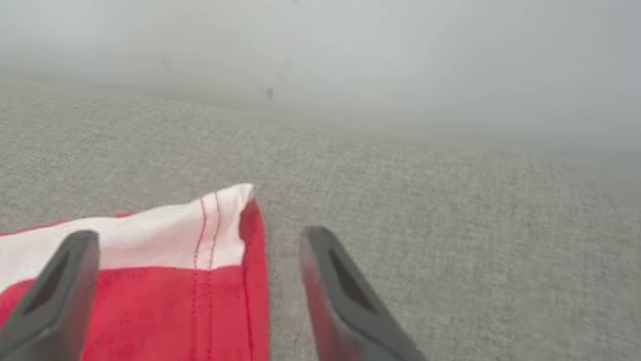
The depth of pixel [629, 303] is 7.1 in.
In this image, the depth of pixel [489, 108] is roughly 15.0 in.
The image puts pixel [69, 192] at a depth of 8.9 in.
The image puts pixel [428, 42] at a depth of 14.2 in.
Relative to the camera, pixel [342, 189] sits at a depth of 9.0 in.
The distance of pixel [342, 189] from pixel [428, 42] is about 6.8 in.
